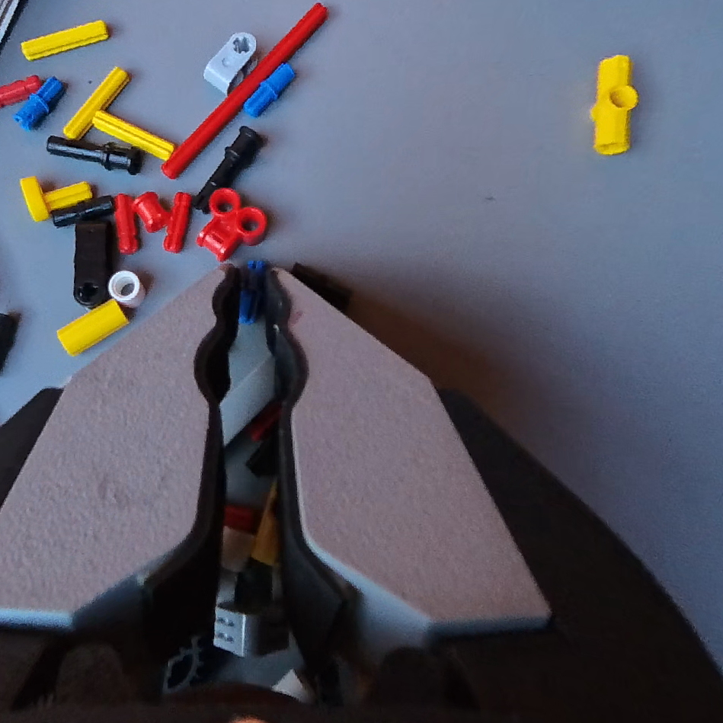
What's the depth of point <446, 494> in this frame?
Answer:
It's about 8.2cm away.
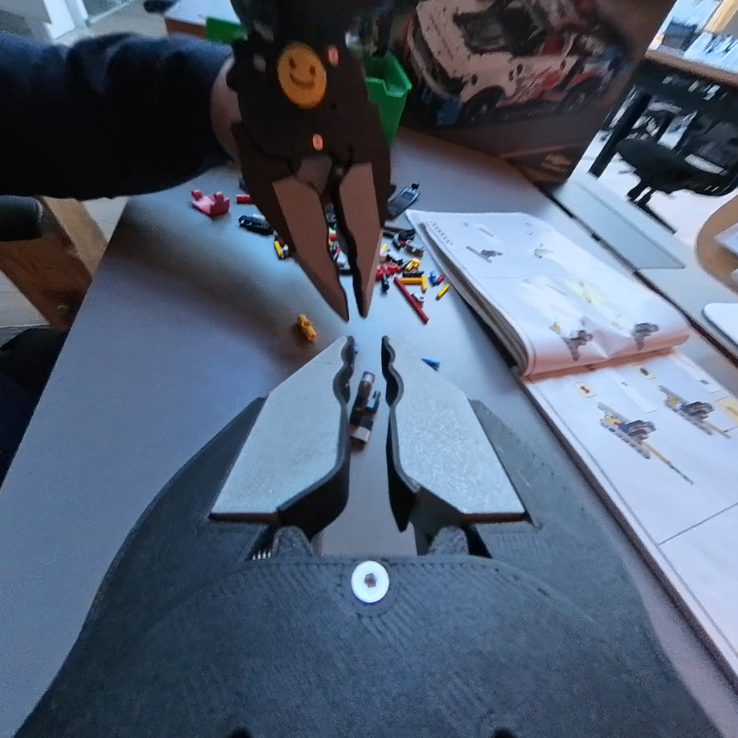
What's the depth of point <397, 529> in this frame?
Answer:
It's about 17.5cm away.
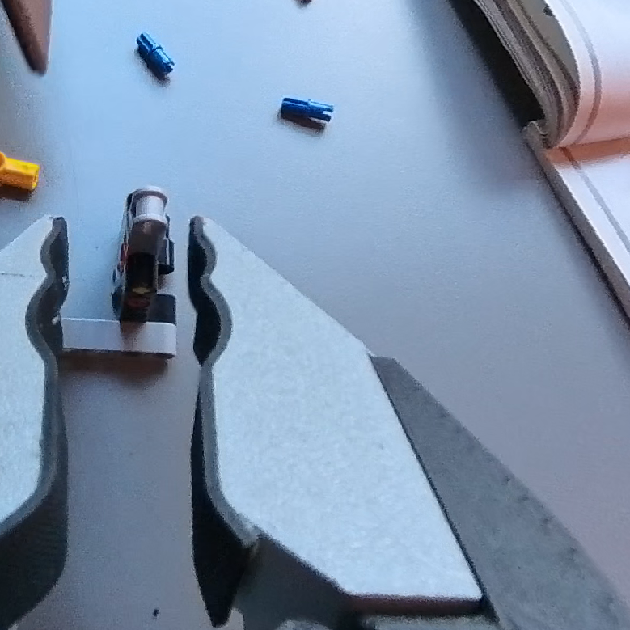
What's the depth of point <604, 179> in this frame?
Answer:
It's about 23.3cm away.
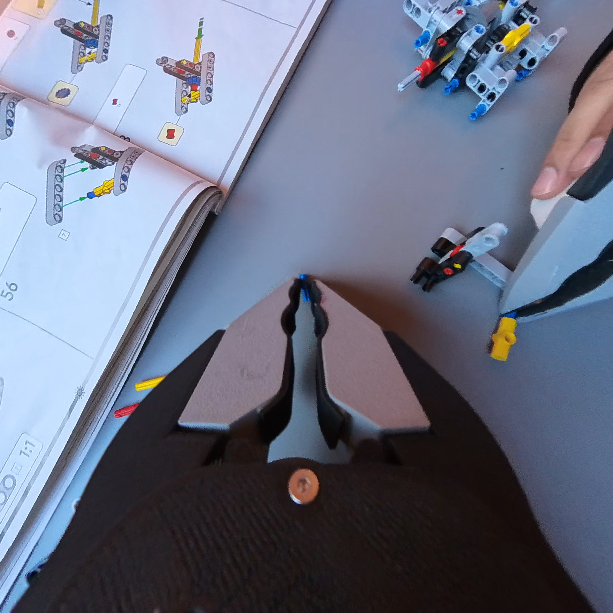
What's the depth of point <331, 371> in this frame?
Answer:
It's about 7.9cm away.
